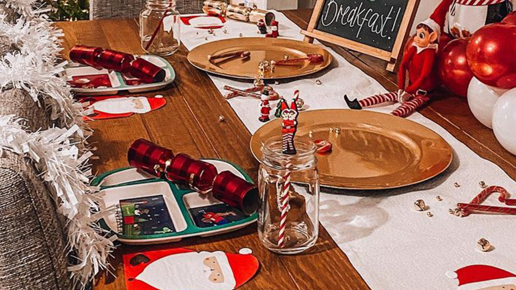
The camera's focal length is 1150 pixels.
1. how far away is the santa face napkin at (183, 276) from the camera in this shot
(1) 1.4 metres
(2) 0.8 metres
1
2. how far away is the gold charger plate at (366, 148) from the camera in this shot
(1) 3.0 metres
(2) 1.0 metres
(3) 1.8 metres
3
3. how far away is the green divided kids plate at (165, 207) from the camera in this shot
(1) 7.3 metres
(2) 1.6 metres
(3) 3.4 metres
2
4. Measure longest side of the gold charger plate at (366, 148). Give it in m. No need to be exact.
0.3 metres
